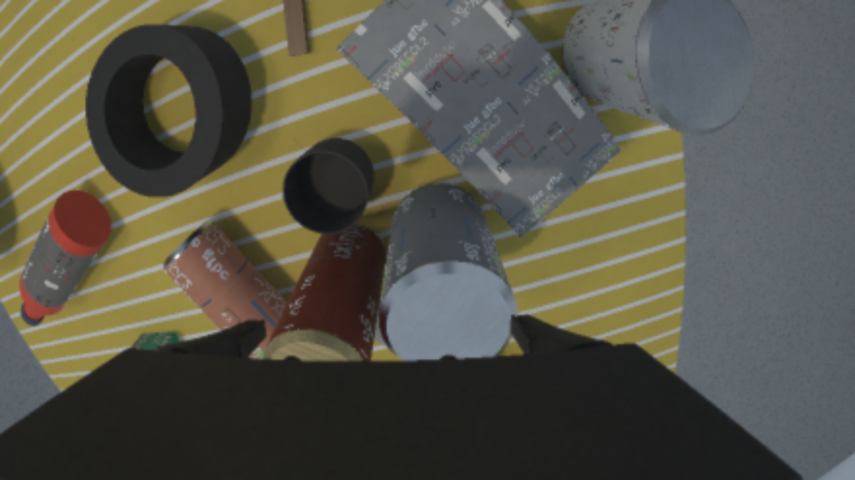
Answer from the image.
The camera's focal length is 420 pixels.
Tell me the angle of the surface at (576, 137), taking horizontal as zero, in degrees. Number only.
0
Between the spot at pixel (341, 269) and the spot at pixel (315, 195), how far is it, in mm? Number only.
72
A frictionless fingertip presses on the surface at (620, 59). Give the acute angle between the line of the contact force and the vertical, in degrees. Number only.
90
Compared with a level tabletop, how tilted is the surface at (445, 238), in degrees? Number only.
90
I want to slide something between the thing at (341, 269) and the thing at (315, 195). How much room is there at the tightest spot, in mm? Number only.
8
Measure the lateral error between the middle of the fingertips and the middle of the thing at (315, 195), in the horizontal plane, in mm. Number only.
47
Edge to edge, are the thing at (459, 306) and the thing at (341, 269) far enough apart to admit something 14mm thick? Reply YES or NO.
NO.
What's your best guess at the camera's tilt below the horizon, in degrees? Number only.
65
